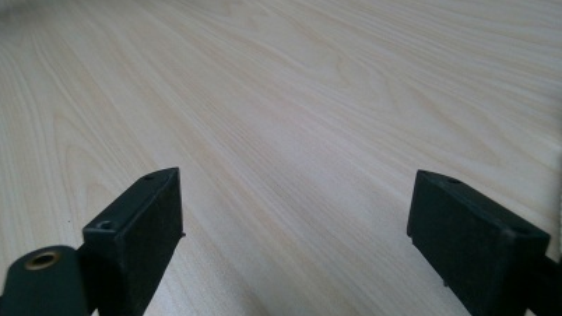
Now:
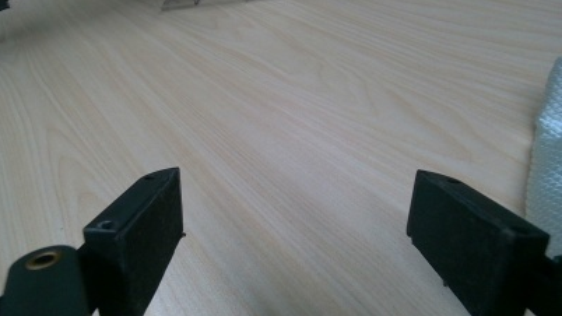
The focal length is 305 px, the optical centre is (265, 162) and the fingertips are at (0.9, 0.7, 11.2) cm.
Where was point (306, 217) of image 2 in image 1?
[325, 219]
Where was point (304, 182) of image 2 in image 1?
[322, 182]
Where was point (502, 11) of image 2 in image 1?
[533, 7]
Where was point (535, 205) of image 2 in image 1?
out of view
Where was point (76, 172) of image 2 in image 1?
[84, 162]
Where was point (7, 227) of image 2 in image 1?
[13, 217]
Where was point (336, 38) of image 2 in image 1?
[356, 30]
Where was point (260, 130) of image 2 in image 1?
[277, 125]
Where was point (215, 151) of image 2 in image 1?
[230, 145]
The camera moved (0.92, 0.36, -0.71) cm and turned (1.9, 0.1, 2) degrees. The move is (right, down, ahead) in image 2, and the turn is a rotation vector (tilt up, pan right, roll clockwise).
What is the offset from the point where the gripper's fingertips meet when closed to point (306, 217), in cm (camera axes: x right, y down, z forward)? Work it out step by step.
Match in image 1: (325, 219)
Lens distortion: small
Without the rotation = (325, 219) rotated by (-1.9, -0.1, -2) degrees = (327, 227)
Disparity in x = 327 - 306 = 21 px
Pixels from centre = 327 - 265 = 62 px
Depth = (focal length * move right - pixels from centre * move ahead) / disparity = (305 * 0.92 - 62 * (-0.71)) / 21 = (280.6 - (-44.02)) / 21 = 324.62 / 21 = 15.5 cm
Right of the camera = (x - centre x) * depth / focal length = (306 - 265) * 15.5 / 305 = 2.1 cm
Down from the camera = (y - centre y) * depth / focal length = (217 - 162) * 15.5 / 305 = 2.8 cm
Offset = (right, down, depth) - fingertips = (2.1, 2.8, 15.5) - (0.9, 0.7, 11.2) = (1.2, 2.1, 4.3) cm
Between the fingers? no
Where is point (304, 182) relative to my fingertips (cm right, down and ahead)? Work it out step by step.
Match in image 1: (322, 182)
Lens distortion: small, but there's too little parallax to triangulate reliably
Estimated depth ~ 16.5 cm
Right of the camera = (x - centre x) * depth / focal length = (304 - 265) * 16.5 / 305 = 2.1 cm
Down from the camera = (y - centre y) * depth / focal length = (182 - 162) * 16.5 / 305 = 1.1 cm
Offset = (right, down, depth) - fingertips = (2.1, 1.1, 16.5) - (0.9, 0.7, 11.2) = (1.2, 0.4, 5.3) cm
Between the fingers? no
